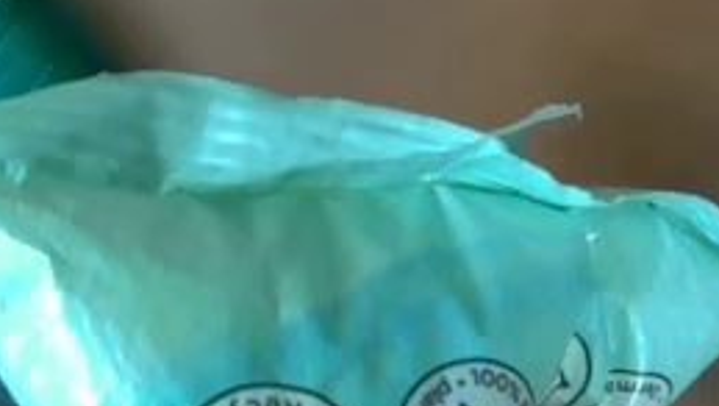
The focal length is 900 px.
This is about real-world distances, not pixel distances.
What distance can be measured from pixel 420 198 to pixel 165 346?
30 mm

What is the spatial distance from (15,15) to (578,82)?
0.293 feet

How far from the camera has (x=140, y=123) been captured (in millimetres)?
95

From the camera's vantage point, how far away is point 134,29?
0.504 feet

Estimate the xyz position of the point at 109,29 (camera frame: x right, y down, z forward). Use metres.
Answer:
(-0.043, -0.030, 0.155)

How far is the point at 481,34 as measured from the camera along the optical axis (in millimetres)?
141

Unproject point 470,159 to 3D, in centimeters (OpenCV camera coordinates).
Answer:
(1.1, -0.4, 9.3)

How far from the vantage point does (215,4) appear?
148mm

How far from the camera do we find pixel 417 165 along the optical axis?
3.60 inches

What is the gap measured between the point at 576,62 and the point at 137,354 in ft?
0.29

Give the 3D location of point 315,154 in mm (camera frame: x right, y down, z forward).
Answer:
(-5, -5, 91)

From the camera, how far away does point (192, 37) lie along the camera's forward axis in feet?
0.50

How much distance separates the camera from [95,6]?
153mm

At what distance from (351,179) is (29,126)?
0.04m

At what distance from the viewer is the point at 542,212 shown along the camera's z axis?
0.10 metres

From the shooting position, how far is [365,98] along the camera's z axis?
150 mm
